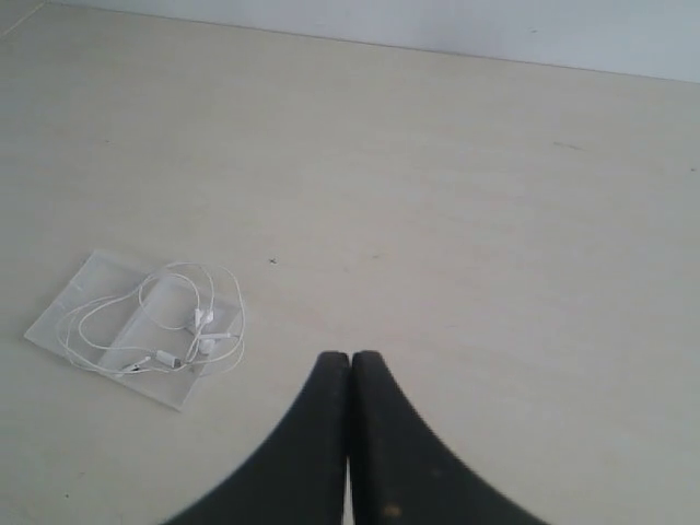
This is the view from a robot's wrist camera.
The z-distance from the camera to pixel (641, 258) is 50.4 centimetres.
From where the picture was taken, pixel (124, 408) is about 47.8 centimetres away.
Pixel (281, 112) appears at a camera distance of 69.9 centimetres.
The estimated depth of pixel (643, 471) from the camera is 39.7 centimetres.
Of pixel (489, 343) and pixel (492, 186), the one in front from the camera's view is pixel (489, 343).
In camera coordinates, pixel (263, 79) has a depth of 74.6 centimetres.
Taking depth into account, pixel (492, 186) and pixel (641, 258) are 15.8 centimetres apart.
